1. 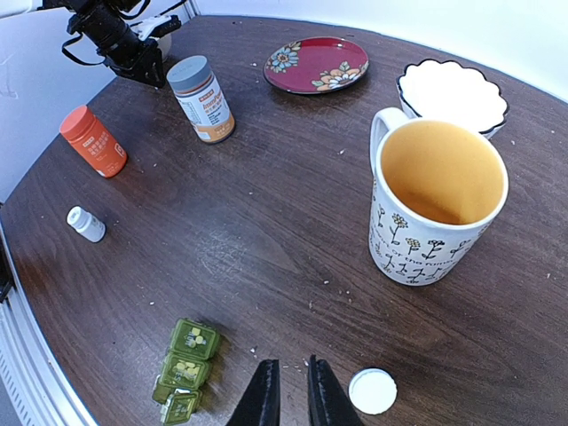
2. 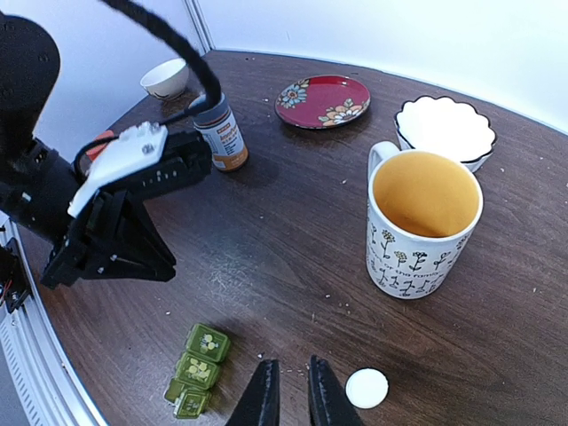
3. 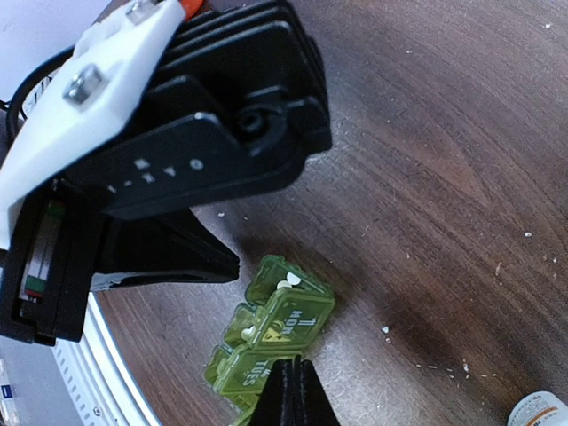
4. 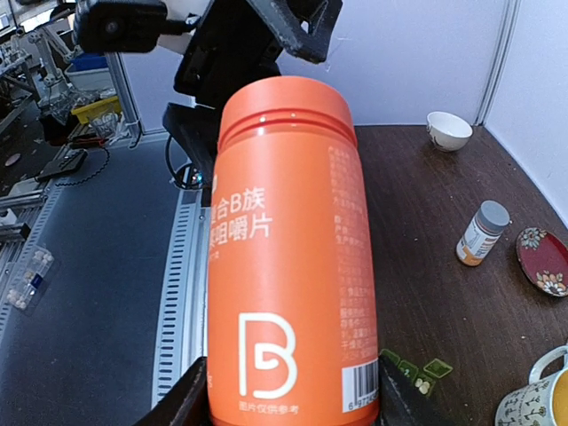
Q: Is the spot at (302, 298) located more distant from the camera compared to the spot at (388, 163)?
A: nope
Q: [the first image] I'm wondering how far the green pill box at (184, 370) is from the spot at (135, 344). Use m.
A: 0.097 m
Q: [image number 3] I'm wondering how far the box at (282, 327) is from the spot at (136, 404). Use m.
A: 0.187 m
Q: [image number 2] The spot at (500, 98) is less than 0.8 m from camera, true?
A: yep
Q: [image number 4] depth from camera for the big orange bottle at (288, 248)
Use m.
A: 0.072 m
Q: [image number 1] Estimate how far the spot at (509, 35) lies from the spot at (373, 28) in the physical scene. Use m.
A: 0.253 m
